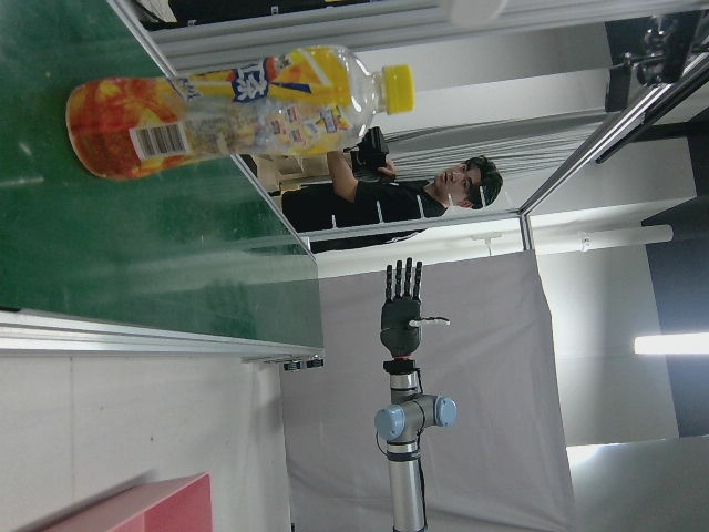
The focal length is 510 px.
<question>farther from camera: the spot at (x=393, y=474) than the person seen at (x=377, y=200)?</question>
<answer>No</answer>
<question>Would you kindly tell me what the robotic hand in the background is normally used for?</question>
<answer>It is normally used for grasping and manipulating objects.</answer>
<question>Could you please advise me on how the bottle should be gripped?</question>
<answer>Please hold it gently around the middle, as squeezing too hard could crush its thin plastic.</answer>
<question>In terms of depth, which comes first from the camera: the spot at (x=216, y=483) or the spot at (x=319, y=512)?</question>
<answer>spot at (x=216, y=483)</answer>
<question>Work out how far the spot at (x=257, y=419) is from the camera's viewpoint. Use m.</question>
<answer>1.43</answer>
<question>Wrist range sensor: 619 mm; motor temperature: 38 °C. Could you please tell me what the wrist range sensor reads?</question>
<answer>It reads 619 mm.</answer>
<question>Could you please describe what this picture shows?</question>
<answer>The picture, turned on its side, shows a plastic bottle with a yellow cap on a green surface, with a man in dark clothes and a robot arm with a black hand in the background.</answer>
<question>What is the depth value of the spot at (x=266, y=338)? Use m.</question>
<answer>0.80</answer>
